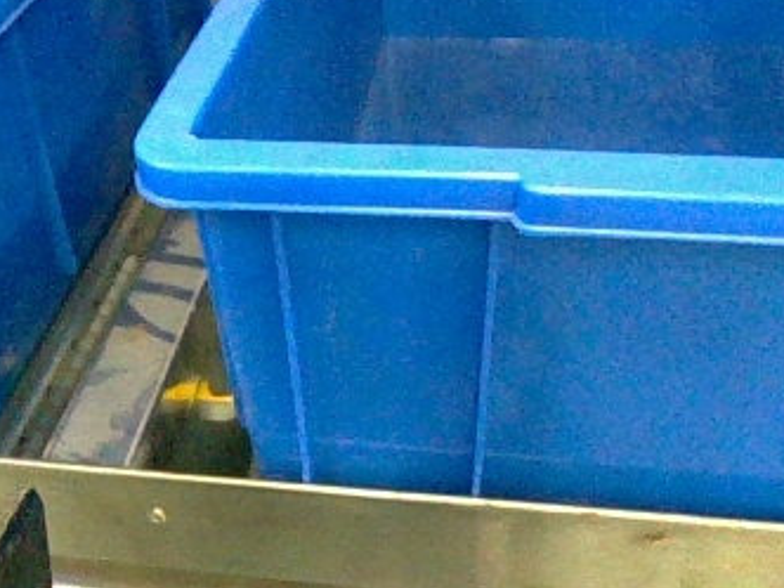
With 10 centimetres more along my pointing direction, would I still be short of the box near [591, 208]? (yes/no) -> Yes.
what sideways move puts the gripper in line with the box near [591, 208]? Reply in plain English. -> The off-center distance of the box near [591, 208] from the gripper centerline is 5.5 centimetres to the right.
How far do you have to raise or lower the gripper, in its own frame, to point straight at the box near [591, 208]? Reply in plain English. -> The up/down offset of the box near [591, 208] from the tool axis, in the gripper's own frame, is 2.7 centimetres down.
